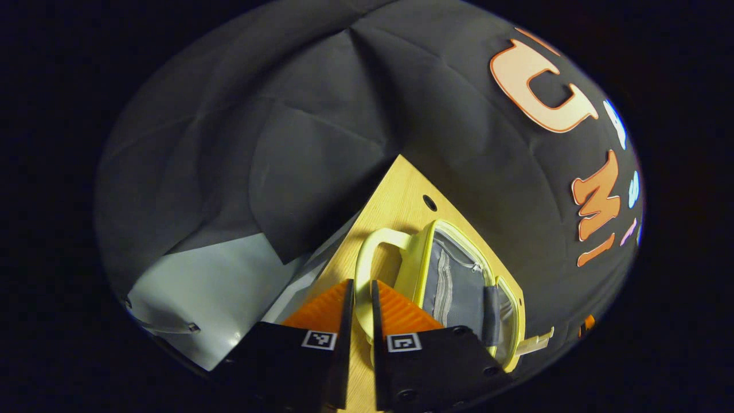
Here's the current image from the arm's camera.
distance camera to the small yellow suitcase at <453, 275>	0.259 m
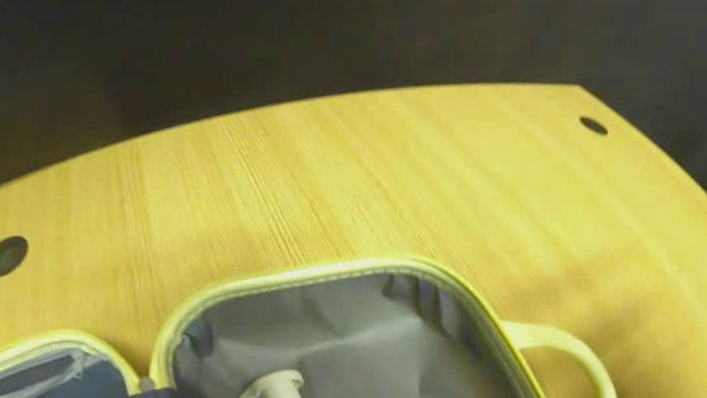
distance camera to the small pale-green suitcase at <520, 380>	0.243 m
